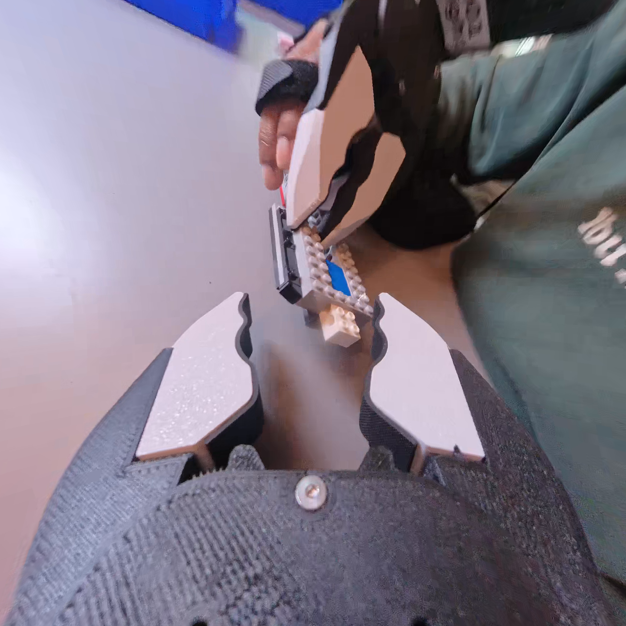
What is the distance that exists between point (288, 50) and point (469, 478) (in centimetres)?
50.8

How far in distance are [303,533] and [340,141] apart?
0.158 meters

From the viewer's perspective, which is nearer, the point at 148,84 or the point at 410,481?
the point at 410,481

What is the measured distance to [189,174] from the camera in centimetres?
20.1

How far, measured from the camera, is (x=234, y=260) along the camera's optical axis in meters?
0.180

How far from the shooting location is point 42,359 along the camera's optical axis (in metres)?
0.116

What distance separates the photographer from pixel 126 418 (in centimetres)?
6.7

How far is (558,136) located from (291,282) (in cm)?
32.2

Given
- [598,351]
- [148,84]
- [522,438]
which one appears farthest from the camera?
[148,84]

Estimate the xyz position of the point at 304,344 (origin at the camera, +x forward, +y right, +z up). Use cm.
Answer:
(17.0, -0.6, -2.0)

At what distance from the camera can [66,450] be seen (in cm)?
10.5

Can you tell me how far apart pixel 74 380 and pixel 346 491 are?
0.131 m

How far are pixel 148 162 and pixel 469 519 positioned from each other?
0.831ft

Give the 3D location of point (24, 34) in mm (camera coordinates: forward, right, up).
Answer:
(206, -225, 218)

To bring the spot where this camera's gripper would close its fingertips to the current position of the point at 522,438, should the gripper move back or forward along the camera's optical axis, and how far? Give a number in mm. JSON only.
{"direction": "back", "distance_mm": 81}

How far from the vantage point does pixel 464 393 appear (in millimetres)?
75

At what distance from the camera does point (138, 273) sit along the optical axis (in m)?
0.150

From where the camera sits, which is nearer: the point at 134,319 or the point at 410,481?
the point at 410,481

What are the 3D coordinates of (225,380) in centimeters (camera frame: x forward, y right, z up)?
(7.8, -2.6, -2.0)

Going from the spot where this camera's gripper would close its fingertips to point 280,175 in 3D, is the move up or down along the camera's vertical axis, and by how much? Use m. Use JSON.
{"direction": "up", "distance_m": 0.082}

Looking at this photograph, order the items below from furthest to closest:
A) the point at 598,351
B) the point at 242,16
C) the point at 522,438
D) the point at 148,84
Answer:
1. the point at 242,16
2. the point at 148,84
3. the point at 598,351
4. the point at 522,438

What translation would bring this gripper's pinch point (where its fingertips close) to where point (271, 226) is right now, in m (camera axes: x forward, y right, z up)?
(0.007, -0.023, 0.041)

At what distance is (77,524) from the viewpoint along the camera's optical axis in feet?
0.159

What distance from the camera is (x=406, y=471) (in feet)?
0.223

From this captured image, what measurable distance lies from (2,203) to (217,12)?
0.311 metres

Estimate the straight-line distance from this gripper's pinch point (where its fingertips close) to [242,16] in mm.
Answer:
507

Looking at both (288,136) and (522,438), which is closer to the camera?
(522,438)
